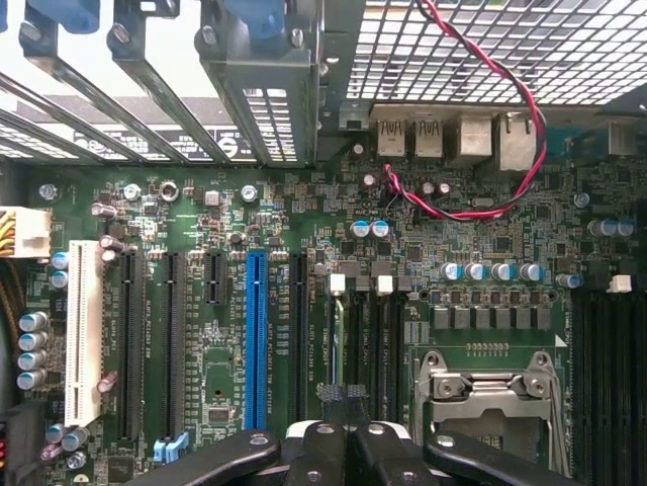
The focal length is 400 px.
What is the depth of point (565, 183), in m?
0.205
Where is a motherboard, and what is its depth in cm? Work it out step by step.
Position in the image: (268, 298)
Edges: (49, 319), (572, 306)
Size in pixels = √((572 − 49)² + (319 − 306)²) = 523 px
Real size ≈ 26.3 cm
Distance from the camera = focal length × real size ÷ size in pixels = 400 × 26.3 ÷ 523 = 20.1 cm
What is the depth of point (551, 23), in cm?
10.9
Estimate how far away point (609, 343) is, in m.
0.200
